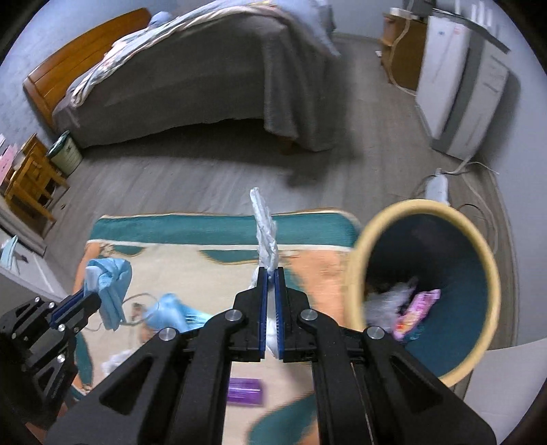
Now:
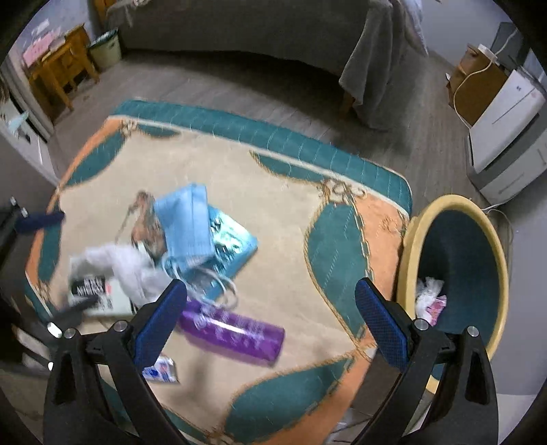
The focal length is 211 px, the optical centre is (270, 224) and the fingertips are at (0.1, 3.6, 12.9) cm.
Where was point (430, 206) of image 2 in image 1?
[367, 233]
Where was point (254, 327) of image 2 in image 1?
[239, 383]
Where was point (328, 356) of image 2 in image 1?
[302, 391]
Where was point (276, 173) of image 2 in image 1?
[222, 262]
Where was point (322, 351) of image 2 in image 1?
[296, 387]
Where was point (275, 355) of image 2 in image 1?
[261, 399]
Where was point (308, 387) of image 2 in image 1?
[296, 416]
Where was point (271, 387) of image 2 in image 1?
[271, 420]
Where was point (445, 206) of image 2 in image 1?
[383, 225]
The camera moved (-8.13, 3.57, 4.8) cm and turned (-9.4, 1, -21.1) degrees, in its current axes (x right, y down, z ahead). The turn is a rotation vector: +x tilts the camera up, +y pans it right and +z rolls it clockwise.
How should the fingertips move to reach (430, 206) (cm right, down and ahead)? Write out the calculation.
Same point in image 1: (367, 233)
Lens distortion: too large to triangulate
Estimated depth ≈ 18.8 cm
Right of the camera ≈ 18.2 cm
Down from the camera ≈ -2.0 cm
Offset = (right, down, depth) − fingertips = (18.2, -2.0, 18.8) − (0.1, 3.6, 12.9) = (18.1, -5.6, 5.9) cm
Between the fingers? no
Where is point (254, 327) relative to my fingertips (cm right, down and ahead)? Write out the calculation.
Same point in image 1: (239, 383)
Lens distortion: too large to triangulate
Estimated depth ≈ 14.9 cm
Right of the camera ≈ -1.3 cm
Down from the camera ≈ 7.9 cm
Offset = (right, down, depth) − fingertips = (-1.3, 7.9, 14.9) − (0.1, 3.6, 12.9) = (-1.4, 4.3, 2.0) cm
Between the fingers? no
